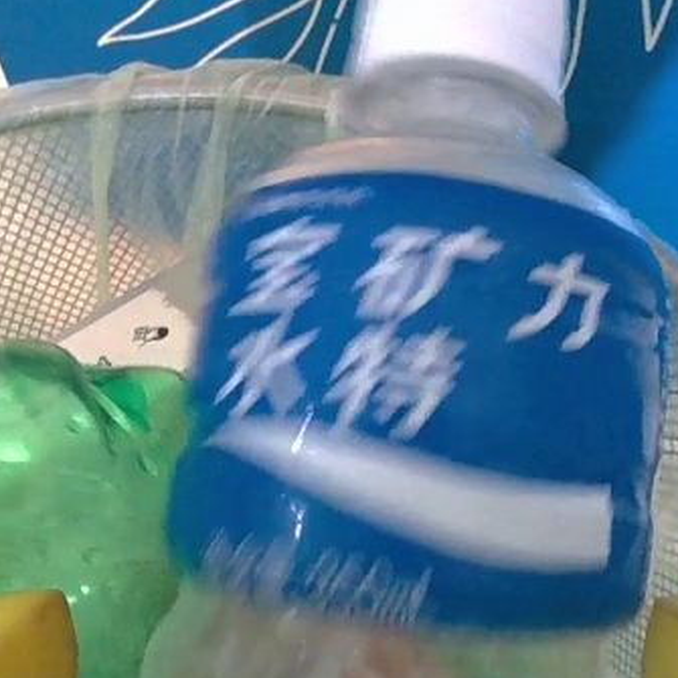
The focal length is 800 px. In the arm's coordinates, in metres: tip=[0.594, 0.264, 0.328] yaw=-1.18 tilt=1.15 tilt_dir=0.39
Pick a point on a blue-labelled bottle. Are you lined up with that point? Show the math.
Blue-labelled bottle: pixel (415, 389)
Going straight down, the gripper lands at: (361, 632)
Gap right in the image ~ 0.006 m
Gap up in the image ~ 0.017 m
Image right, in the arm's axes = (cos(yaw), sin(yaw)) = (cos(-1.18), sin(-1.18)) = (0.381, -0.925)
Image up, in the arm's axes = (-sin(yaw), cos(yaw)) = (0.925, 0.381)
Move = gap right * image right + gap up * image up = 0.006 * (0.381, -0.925) + 0.017 * (0.925, 0.381) = (0.018, 0.001) m
Target = tip + move = (0.594, 0.264) + (0.018, 0.001) = (0.612, 0.265) m
Length of the move = sqrt(0.018**2 + 0.001**2) = 0.018 m
Lined up (within 0.02 m)? 0.018 < 0.02, so yes
